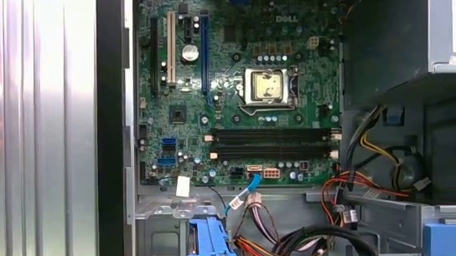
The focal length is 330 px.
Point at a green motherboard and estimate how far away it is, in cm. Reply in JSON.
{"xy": [239, 96], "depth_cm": 40.5}
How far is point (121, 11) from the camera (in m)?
0.252
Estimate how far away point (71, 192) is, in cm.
42.9
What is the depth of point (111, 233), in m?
0.253
